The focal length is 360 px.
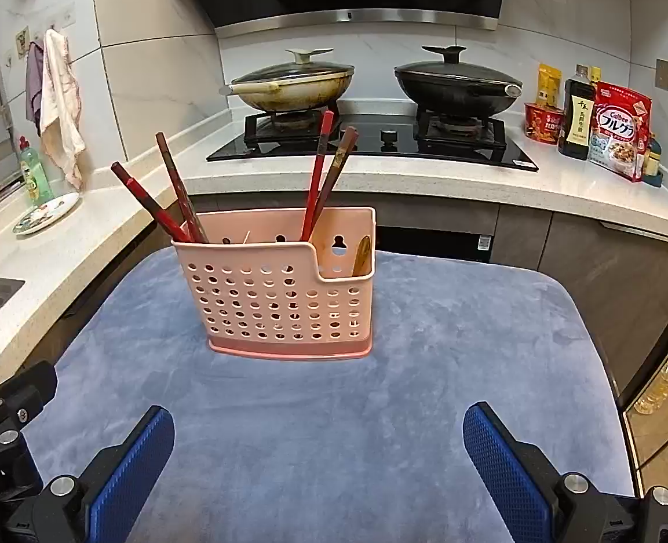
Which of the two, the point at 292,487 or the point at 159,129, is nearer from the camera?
the point at 292,487

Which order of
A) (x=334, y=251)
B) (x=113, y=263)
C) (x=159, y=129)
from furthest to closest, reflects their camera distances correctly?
(x=159, y=129)
(x=113, y=263)
(x=334, y=251)

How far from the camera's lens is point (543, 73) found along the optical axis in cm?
88.2

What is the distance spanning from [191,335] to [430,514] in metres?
0.333

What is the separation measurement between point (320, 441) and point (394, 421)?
2.83 inches

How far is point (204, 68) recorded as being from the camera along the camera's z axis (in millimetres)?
992

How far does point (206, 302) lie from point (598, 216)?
28.66 inches

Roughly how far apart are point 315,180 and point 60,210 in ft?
2.472

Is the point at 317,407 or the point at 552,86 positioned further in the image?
the point at 552,86

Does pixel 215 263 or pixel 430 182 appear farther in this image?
pixel 430 182

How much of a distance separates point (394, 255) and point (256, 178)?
341mm

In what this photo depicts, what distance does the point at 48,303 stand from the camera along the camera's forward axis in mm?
406

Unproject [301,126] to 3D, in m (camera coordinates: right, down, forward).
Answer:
(-0.083, -0.391, 0.905)

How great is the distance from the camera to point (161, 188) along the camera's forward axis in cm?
69.6

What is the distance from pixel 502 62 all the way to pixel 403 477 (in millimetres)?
1193

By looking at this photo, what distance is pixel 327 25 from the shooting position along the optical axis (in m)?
0.972

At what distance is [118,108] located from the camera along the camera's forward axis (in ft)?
2.183

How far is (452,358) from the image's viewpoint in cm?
36.8

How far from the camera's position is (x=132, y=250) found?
605mm

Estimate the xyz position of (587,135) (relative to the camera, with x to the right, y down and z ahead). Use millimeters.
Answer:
(687, -390, 746)

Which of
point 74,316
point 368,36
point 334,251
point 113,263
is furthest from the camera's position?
point 368,36

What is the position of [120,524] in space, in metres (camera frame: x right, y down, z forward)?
(-0.050, 0.058, 0.057)

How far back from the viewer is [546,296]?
443 millimetres
